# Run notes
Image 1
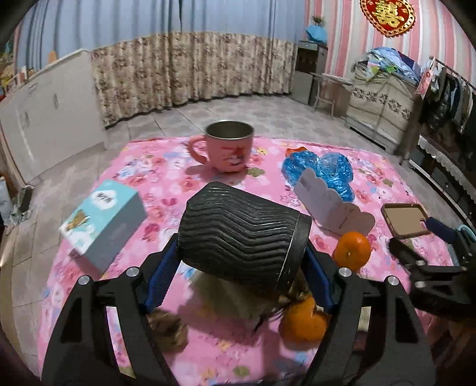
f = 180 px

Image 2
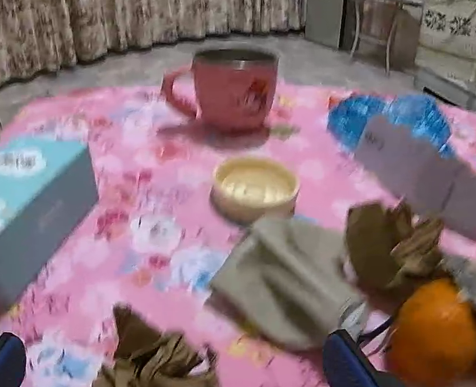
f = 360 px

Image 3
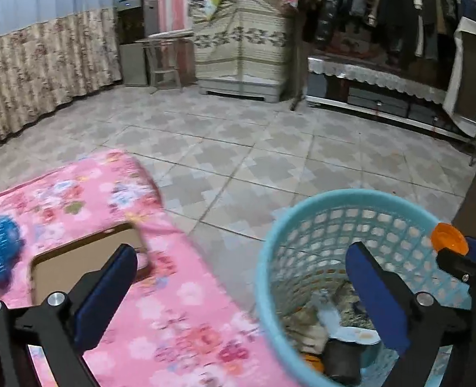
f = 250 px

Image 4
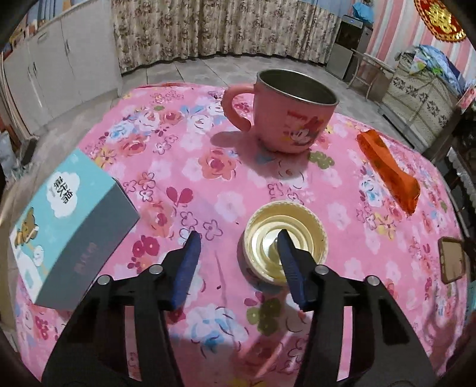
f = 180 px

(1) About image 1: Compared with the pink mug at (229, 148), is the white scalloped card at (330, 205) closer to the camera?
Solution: Yes.
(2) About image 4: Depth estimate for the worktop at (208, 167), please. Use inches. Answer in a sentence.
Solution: The depth is 6.4 inches.
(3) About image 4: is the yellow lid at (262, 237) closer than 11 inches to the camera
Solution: Yes.
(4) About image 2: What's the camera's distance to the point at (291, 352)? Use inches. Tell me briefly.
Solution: Somewhere near 6.4 inches.
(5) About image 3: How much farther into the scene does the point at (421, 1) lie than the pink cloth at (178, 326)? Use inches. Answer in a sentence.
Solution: My estimate is 30.3 inches.
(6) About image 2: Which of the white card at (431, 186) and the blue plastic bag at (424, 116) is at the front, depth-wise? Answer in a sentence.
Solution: The nearer one is the white card.
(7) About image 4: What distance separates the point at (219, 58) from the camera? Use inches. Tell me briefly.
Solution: About 66.5 inches from the camera.
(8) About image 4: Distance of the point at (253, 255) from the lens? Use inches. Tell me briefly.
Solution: Looks like 4.4 inches.
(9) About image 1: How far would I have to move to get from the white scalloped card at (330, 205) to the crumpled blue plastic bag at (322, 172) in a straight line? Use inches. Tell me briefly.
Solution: About 2.4 inches, straight-line.
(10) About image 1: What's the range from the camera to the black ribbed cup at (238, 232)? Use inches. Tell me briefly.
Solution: Depth: 3.8 inches.
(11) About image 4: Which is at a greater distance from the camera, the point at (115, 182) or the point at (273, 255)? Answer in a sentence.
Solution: The point at (273, 255) sits farther back.
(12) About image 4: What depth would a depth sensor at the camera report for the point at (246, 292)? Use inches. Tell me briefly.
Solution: 4.2 inches from the camera.
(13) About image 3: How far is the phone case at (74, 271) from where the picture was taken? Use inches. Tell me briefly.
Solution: Maybe 8.7 inches.
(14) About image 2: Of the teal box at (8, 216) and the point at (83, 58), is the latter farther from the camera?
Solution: Yes.
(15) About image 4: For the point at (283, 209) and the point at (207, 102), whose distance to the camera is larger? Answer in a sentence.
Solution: It's the point at (207, 102).
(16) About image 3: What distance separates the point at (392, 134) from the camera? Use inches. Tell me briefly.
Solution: 61.1 inches, roughly.
